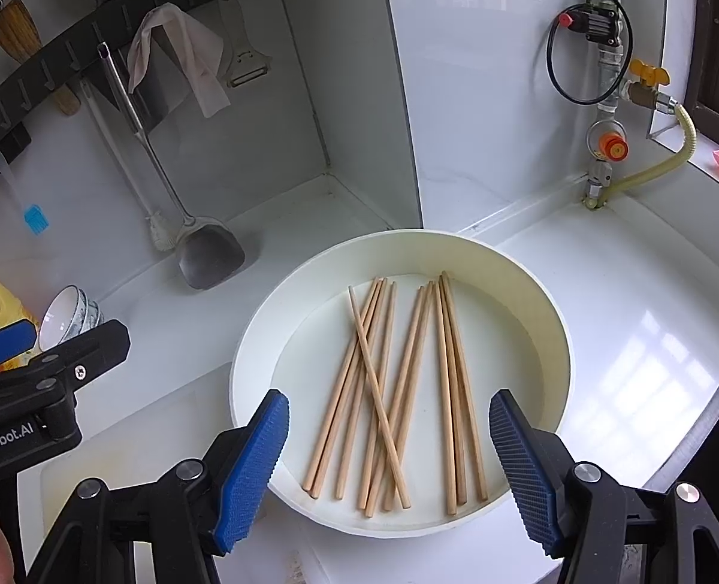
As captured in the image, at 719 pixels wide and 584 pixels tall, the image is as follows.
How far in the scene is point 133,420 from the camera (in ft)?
1.220

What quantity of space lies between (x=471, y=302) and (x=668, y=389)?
0.237 m

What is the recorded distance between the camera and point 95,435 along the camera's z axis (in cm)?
36.6

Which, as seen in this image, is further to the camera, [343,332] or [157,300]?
[157,300]

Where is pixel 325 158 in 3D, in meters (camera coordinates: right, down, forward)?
(-0.057, -0.216, 0.567)

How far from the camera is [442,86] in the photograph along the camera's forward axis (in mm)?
285

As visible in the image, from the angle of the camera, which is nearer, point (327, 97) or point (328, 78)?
point (328, 78)

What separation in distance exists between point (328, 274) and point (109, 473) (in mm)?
361

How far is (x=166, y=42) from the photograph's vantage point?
0.310m

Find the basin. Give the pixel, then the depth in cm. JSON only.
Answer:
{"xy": [399, 236], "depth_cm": 37.7}

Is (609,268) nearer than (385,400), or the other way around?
(385,400)

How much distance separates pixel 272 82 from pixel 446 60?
0.942 ft

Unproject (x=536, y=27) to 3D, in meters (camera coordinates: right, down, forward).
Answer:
(0.172, -0.274, 0.272)

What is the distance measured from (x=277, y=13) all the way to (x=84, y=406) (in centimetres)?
61.9

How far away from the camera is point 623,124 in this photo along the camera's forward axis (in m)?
0.356

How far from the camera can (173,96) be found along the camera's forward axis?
0.376 meters

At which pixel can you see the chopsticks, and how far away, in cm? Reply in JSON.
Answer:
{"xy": [404, 387], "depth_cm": 32.1}

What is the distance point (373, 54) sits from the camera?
0.281 meters

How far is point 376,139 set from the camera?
37.3cm
